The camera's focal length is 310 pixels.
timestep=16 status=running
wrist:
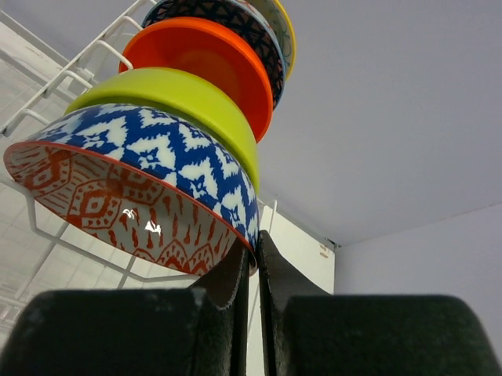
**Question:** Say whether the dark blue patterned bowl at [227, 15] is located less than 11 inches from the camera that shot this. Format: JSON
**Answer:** {"result": true}

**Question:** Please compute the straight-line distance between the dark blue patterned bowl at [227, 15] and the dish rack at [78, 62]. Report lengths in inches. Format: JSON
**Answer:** {"result_in": 4.2}

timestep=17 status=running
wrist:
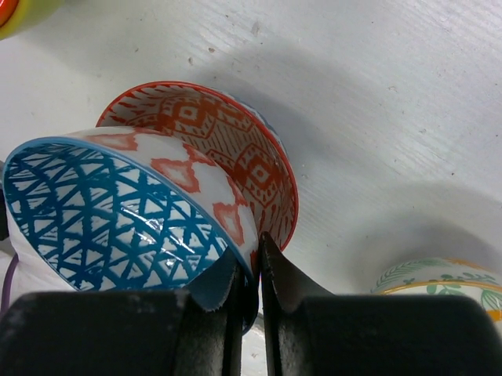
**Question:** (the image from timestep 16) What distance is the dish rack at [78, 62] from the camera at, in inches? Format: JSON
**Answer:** {"result_in": 8.3}

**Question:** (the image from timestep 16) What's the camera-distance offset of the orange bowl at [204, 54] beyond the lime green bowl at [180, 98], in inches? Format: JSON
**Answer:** {"result_in": 3.2}

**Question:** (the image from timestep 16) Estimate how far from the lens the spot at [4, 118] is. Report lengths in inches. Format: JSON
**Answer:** {"result_in": 14.7}

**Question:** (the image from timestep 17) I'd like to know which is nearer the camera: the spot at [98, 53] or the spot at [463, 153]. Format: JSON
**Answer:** {"result": "spot at [463, 153]"}

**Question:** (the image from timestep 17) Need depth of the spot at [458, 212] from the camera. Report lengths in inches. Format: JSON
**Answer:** {"result_in": 7.3}

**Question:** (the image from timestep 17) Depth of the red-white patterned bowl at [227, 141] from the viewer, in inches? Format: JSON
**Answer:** {"result_in": 6.9}

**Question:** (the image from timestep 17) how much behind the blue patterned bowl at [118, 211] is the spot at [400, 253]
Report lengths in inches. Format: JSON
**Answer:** {"result_in": 1.5}

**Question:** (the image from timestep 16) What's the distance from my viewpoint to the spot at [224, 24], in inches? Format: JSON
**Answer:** {"result_in": 8.2}

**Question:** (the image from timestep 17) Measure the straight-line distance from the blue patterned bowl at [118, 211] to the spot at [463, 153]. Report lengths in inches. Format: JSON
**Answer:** {"result_in": 7.6}

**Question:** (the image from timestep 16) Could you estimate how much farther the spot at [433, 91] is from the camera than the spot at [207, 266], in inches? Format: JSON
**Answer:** {"result_in": 9.8}

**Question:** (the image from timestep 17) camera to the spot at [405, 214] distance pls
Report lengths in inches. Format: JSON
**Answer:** {"result_in": 7.7}

